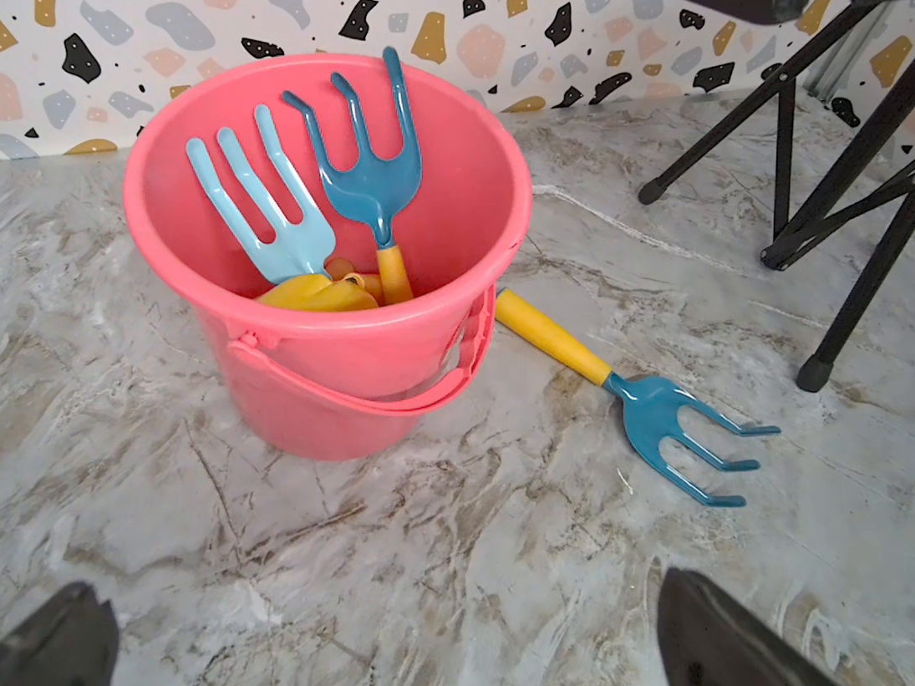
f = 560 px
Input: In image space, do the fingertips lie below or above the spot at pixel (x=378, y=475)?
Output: In the 2D image, the fingertips are below the spot at pixel (x=378, y=475).
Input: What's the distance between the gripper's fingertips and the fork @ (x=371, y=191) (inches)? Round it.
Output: Close to 12 inches.
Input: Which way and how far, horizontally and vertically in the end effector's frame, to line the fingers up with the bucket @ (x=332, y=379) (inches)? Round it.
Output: It's 1 inch to the left and 3 inches down in the gripper's frame.
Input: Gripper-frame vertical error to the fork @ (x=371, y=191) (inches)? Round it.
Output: For the arm to point straight at the fork @ (x=371, y=191), its up/down shift in the tool frame is 1 inch down.
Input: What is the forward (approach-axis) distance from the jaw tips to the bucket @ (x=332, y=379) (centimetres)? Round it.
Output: About 16 centimetres.
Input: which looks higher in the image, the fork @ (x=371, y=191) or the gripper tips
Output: In the image, the fork @ (x=371, y=191) appears higher than the gripper tips.
